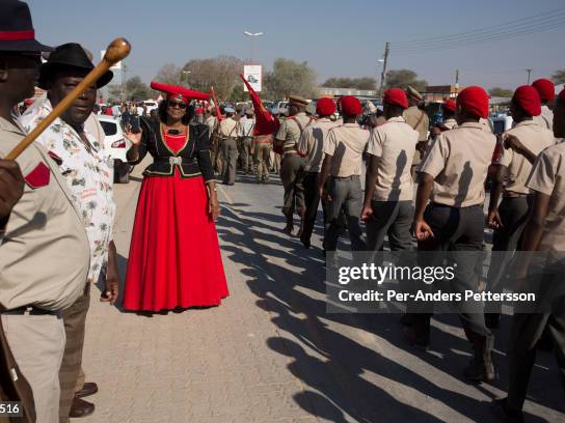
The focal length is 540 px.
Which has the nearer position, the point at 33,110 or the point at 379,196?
the point at 33,110

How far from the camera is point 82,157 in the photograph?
3.03 m

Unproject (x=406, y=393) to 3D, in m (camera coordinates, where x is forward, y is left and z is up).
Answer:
(3.93, -0.89, -1.31)

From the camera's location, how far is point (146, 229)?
5281mm

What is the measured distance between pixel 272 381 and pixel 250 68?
16665 mm

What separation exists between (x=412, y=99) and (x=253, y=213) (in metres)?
3.95

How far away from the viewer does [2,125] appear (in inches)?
70.2

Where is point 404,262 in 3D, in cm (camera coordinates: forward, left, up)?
(542, -121, -51)

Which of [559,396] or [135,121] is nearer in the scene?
[559,396]

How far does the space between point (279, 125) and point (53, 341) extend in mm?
7656

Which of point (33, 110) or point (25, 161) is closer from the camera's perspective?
point (25, 161)

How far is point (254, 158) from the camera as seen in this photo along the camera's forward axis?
17218mm

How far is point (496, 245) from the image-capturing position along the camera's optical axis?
219 inches

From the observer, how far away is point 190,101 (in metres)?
5.24

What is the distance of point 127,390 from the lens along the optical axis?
3.79 m

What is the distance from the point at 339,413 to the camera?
3602 mm

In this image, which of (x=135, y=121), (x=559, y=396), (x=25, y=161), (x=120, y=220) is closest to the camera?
(x=25, y=161)

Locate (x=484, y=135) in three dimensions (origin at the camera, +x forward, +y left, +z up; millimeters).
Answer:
(4366, -1606, 607)

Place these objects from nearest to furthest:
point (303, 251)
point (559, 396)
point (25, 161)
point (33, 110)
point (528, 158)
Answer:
point (25, 161)
point (33, 110)
point (559, 396)
point (528, 158)
point (303, 251)

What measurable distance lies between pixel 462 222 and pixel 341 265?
9.71ft

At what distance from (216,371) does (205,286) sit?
1427 millimetres

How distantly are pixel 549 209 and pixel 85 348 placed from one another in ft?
11.8

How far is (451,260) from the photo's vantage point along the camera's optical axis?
4280 mm
